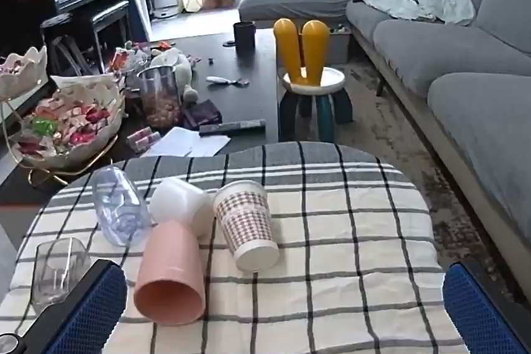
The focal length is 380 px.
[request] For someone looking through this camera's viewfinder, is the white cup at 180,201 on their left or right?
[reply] left
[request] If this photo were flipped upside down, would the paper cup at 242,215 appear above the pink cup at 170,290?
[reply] no
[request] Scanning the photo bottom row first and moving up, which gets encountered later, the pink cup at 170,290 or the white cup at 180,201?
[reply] the white cup
